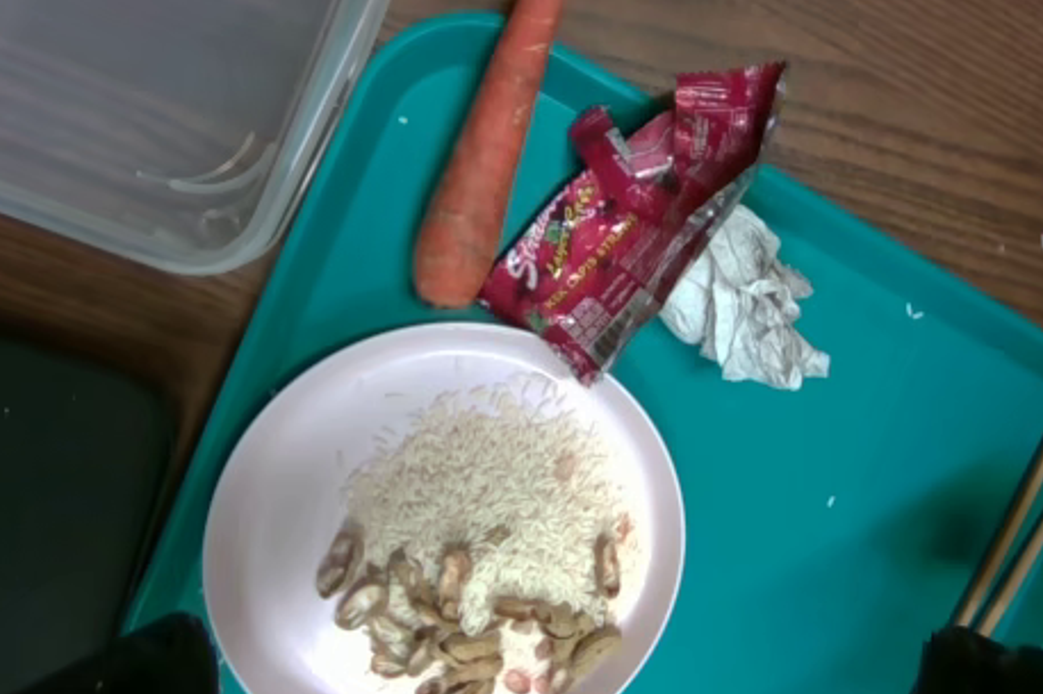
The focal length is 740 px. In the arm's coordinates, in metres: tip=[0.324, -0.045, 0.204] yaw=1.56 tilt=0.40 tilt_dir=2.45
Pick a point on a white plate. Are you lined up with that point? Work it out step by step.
White plate: at (356, 394)
Going straight down, the gripper lands at: (431, 403)
Offset right in the image ~ -0.028 m
Offset up in the image ~ 0.004 m
Image right, in the arm's axes = (cos(yaw), sin(yaw)) = (cos(1.56), sin(1.56)) = (0.011, 1.000)
Image up, in the arm's axes = (-sin(yaw), cos(yaw)) = (-1.000, 0.011)
Move = offset right * image right + offset up * image up = -0.028 * (0.011, 1.000) + 0.004 * (-1.000, 0.011) = (-0.004, -0.028) m
Target = tip + move = (0.324, -0.045) + (-0.004, -0.028) = (0.320, -0.073) m
Length of the move = sqrt((-0.004)**2 + (-0.028)**2) = 0.028 m
Lined up (within 0.02 m)? 0.028 >= 0.02, so no
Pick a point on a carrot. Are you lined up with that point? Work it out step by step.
Carrot: at (458, 240)
Going straight down, the gripper lands at: (431, 403)
Offset right in the image ~ 0.009 m
Offset up in the image ~ 0.061 m
Image right, in the arm's axes = (cos(yaw), sin(yaw)) = (cos(1.56), sin(1.56)) = (0.011, 1.000)
Image up, in the arm's axes = (-sin(yaw), cos(yaw)) = (-1.000, 0.011)
Move = offset right * image right + offset up * image up = 0.009 * (0.011, 1.000) + 0.061 * (-1.000, 0.011) = (-0.061, 0.010) m
Target = tip + move = (0.324, -0.045) + (-0.061, 0.010) = (0.263, -0.035) m
Length of the move = sqrt((-0.061)**2 + 0.010**2) = 0.062 m
Lined up (within 0.02 m)? 0.062 >= 0.02, so no
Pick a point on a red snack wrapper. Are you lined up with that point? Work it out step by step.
Red snack wrapper: at (579, 285)
Going straight down, the gripper lands at: (431, 403)
Offset right in the image ~ 0.057 m
Offset up in the image ~ 0.046 m
Image right, in the arm's axes = (cos(yaw), sin(yaw)) = (cos(1.56), sin(1.56)) = (0.011, 1.000)
Image up, in the arm's axes = (-sin(yaw), cos(yaw)) = (-1.000, 0.011)
Move = offset right * image right + offset up * image up = 0.057 * (0.011, 1.000) + 0.046 * (-1.000, 0.011) = (-0.045, 0.058) m
Target = tip + move = (0.324, -0.045) + (-0.045, 0.058) = (0.279, 0.013) m
Length of the move = sqrt((-0.045)**2 + 0.058**2) = 0.073 m
Lined up (within 0.02 m)? 0.073 >= 0.02, so no
